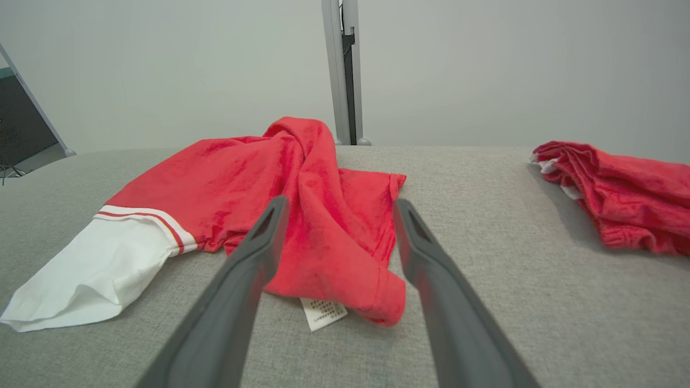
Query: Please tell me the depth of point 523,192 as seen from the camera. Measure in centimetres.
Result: That's 26.4 cm.
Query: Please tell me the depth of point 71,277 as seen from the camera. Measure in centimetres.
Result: That's 21.3 cm.
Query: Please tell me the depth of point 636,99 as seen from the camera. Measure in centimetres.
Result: That's 53.7 cm.
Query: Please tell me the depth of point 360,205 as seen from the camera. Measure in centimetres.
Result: That's 24.0 cm.
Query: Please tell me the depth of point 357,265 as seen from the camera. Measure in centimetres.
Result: That's 14.6 cm.
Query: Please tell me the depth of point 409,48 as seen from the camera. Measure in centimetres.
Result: That's 57.4 cm.
